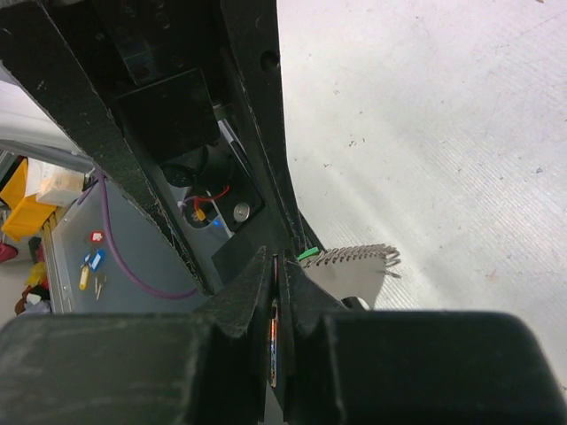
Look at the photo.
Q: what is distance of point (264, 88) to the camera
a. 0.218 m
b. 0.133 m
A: b.
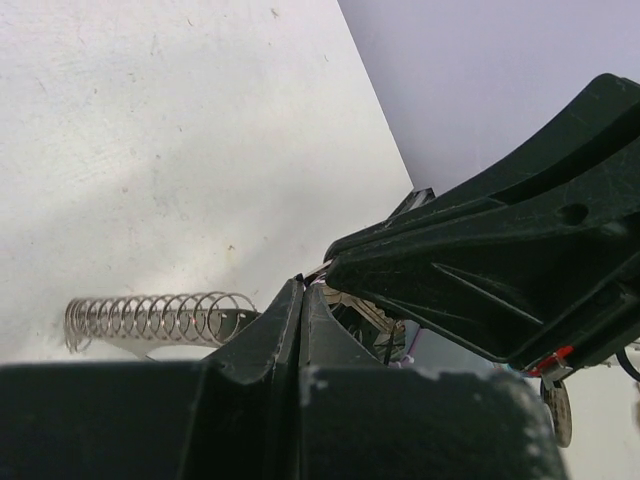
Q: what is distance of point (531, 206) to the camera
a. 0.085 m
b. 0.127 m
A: b.
